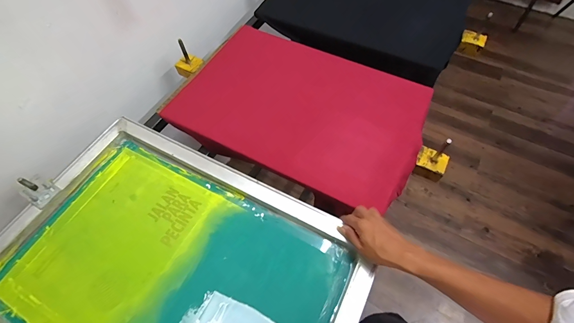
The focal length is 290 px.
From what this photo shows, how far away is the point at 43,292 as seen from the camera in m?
0.530

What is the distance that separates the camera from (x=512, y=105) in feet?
6.045

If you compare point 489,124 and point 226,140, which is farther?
point 489,124

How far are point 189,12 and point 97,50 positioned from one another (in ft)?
1.538

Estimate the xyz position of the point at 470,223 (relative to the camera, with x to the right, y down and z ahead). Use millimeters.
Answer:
(922, 311, 1440)

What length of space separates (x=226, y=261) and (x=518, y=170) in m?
1.711

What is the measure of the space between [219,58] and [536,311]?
866mm

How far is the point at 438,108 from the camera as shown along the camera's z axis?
1.768m

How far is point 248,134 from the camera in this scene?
0.698m

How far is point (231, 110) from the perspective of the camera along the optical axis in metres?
0.750

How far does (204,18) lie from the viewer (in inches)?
43.51

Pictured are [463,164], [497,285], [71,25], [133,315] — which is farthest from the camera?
[463,164]

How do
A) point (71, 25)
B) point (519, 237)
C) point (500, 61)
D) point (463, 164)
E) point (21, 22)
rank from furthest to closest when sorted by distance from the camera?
1. point (500, 61)
2. point (463, 164)
3. point (519, 237)
4. point (71, 25)
5. point (21, 22)

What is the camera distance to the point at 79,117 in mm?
702

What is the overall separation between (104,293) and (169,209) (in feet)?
0.604

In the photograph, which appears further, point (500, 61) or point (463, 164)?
point (500, 61)

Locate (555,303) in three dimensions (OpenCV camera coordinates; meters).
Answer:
(0.317, 0.168, 0.340)

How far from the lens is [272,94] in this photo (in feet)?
2.514

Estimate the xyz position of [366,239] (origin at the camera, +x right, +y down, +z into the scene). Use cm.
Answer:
(13.2, 13.0, 47.7)

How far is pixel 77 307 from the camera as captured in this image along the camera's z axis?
518 mm

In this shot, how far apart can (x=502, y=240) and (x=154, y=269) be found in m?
1.576

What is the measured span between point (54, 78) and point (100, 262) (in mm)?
433

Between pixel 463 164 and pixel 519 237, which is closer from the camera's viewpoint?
pixel 519 237
